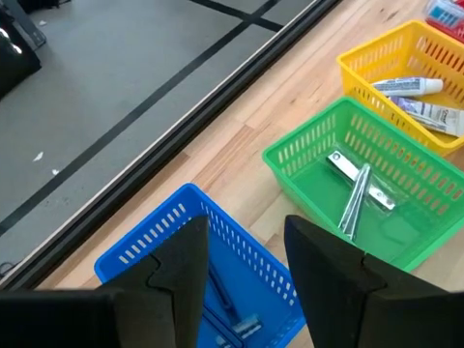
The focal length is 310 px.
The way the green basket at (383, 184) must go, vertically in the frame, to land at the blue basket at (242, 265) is down.
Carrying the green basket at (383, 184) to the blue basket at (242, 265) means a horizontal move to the left in the frame.
